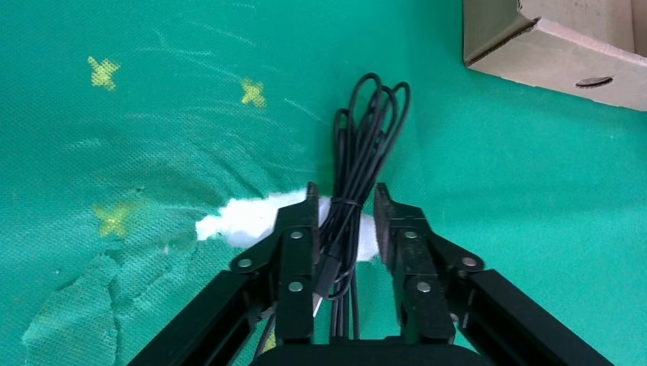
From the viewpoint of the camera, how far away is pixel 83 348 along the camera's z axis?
128 millimetres

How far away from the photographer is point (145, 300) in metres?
0.14

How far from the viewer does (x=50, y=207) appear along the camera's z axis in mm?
128
